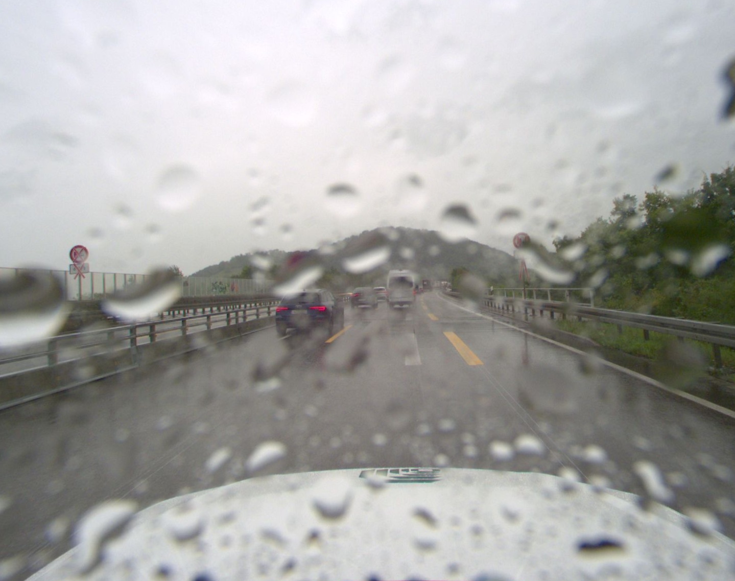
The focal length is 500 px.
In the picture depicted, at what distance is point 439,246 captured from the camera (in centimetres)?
2192

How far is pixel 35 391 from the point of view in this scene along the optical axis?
749 cm

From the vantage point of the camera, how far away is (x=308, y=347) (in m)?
12.3

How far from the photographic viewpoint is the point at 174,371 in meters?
10.9

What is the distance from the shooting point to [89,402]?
348 inches

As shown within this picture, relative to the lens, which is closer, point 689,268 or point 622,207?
point 689,268

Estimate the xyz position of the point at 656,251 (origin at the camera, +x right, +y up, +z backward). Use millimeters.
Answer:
(16190, 2174, -26781)

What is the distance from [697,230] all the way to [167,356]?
1063 inches

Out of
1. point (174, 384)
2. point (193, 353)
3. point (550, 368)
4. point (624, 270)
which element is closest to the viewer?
point (174, 384)

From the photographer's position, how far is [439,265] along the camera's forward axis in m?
21.9

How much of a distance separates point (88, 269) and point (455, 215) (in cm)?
1543

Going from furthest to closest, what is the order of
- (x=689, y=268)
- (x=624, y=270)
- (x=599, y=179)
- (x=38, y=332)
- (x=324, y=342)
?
(x=624, y=270)
(x=689, y=268)
(x=599, y=179)
(x=38, y=332)
(x=324, y=342)

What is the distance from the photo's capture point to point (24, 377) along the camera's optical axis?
290 inches

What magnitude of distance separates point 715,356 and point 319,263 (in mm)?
10272

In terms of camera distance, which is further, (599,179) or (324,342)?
(599,179)

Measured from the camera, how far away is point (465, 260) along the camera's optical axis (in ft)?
71.3

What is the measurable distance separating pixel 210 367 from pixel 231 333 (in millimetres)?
1682

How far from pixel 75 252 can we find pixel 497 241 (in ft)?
57.7

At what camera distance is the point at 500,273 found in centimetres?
2138

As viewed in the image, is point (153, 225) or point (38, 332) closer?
point (38, 332)

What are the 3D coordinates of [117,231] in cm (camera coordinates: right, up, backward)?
(-1037, 246, -2124)

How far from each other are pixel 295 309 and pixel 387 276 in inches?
695

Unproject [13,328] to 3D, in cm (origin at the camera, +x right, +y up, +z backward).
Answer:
(-1344, -141, -1966)
